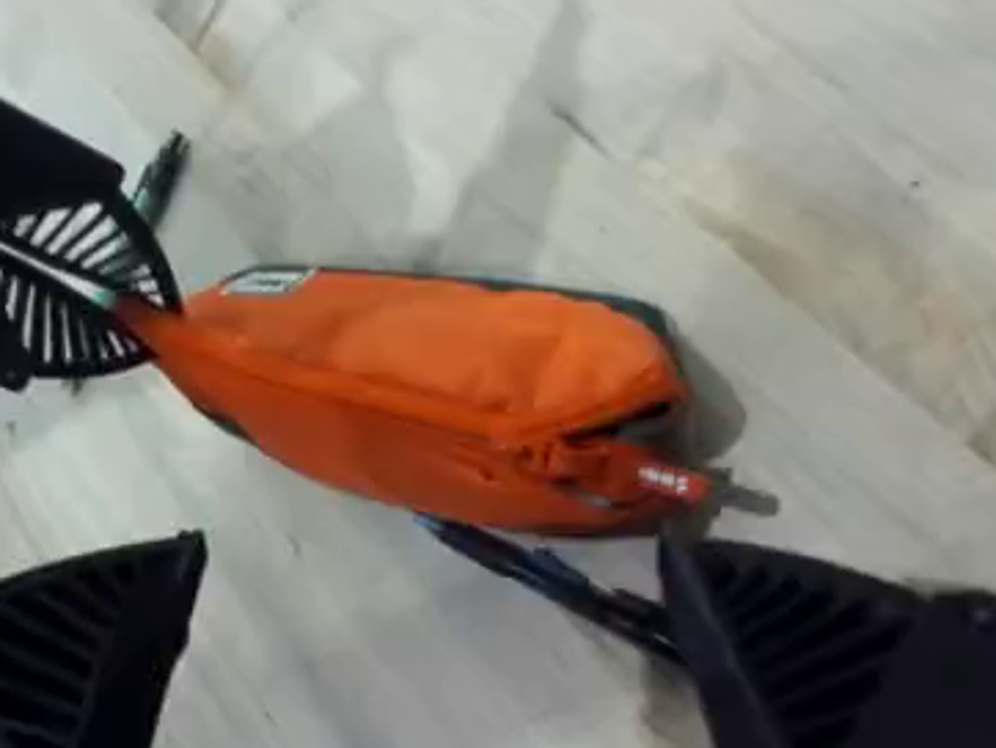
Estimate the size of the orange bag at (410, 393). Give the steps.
Real size ≈ 18.5 cm
Endpoints: (157, 362), (665, 426)
Apparent size = √((665 - 157)² + (426 - 362)²) = 512 px
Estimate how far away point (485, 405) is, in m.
0.308
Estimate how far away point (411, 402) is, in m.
0.316
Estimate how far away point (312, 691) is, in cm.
43.9
